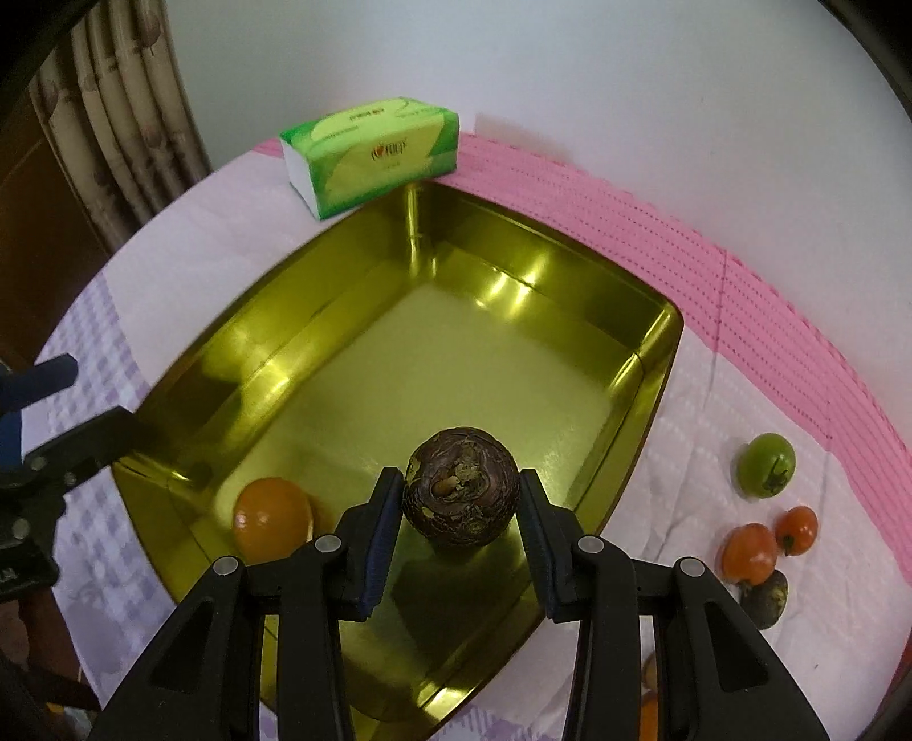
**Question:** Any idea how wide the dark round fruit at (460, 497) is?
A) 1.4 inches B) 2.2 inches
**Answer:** A

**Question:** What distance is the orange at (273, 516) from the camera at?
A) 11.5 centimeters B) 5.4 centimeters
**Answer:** A

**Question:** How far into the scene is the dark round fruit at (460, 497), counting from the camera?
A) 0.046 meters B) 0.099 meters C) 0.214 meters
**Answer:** B

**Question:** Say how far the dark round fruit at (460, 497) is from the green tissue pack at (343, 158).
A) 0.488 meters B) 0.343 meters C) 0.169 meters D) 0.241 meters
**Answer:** D

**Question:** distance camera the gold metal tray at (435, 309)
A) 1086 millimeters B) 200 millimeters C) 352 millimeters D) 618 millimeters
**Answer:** B

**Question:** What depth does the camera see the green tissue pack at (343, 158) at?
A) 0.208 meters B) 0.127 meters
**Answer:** A

